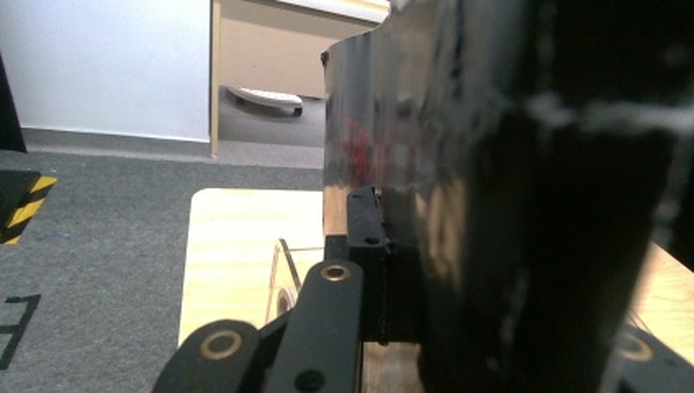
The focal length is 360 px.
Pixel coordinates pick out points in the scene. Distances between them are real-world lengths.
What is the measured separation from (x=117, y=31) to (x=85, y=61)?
0.165 meters

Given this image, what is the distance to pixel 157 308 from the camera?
0.977 m

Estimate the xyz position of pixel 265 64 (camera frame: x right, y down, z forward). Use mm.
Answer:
(-331, -535, 1436)

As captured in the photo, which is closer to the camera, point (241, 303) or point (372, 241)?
point (372, 241)

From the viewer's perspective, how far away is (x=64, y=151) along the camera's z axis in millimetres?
1400

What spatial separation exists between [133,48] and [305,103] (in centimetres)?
110.8

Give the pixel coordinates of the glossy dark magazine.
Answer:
[491, 203]

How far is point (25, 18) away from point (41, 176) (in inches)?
20.50

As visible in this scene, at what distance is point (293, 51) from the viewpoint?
142.8cm

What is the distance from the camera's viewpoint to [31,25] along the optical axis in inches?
46.07

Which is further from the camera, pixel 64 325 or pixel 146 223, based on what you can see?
pixel 146 223

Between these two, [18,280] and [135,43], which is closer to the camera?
[18,280]

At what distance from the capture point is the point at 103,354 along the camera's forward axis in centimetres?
85.4

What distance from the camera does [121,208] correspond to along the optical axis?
1.235m

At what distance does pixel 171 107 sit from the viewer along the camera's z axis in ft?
4.724

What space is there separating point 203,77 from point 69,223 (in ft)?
2.293

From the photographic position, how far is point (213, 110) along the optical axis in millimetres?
1486

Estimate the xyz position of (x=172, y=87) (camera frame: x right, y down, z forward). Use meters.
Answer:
(-0.690, -0.430, 1.393)
